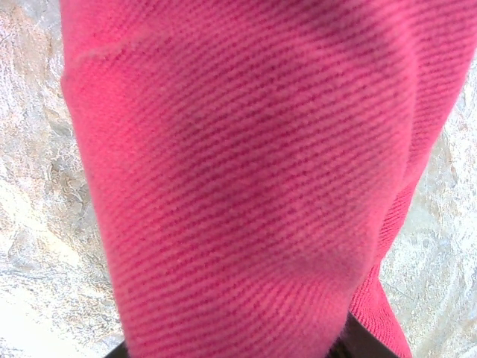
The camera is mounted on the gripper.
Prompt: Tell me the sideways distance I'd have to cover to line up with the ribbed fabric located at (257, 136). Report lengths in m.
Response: 0.001 right

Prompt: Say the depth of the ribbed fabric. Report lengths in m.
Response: 0.049

